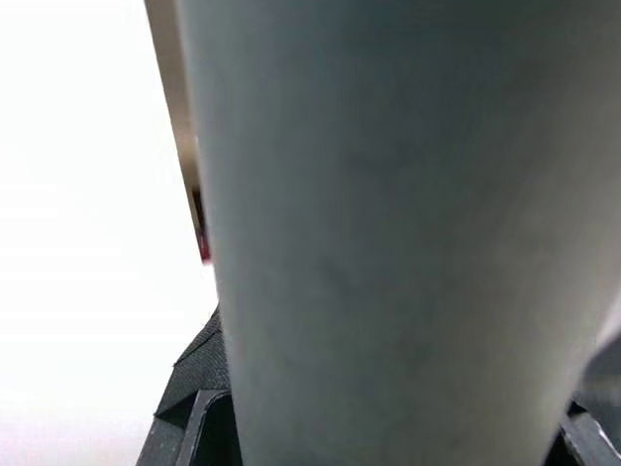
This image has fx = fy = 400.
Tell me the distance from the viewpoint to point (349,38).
3.8 centimetres.

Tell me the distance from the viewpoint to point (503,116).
4.2 centimetres.

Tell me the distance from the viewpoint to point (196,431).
6.3 centimetres.

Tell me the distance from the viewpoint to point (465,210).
4.1 centimetres.

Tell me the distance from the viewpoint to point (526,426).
6.2 centimetres.

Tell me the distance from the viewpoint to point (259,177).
4.3 centimetres.

